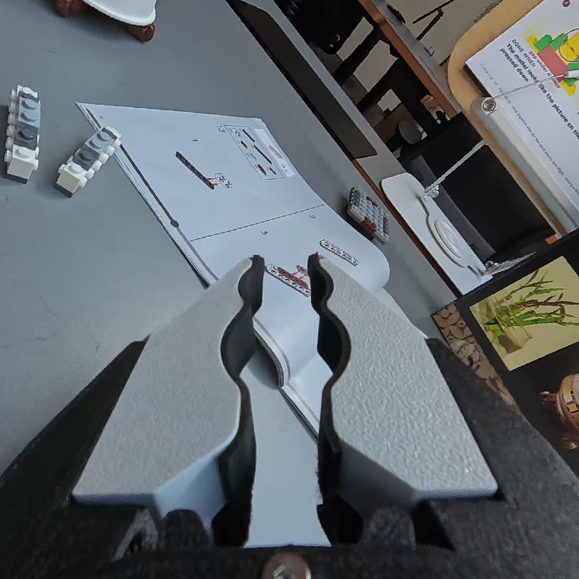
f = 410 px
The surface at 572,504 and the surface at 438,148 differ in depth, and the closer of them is the surface at 572,504.
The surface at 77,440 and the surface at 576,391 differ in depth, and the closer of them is the surface at 77,440.
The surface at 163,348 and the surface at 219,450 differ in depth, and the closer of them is the surface at 219,450.
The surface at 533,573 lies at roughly 0.053 meters from the camera.
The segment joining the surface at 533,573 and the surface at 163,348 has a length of 0.077 meters.
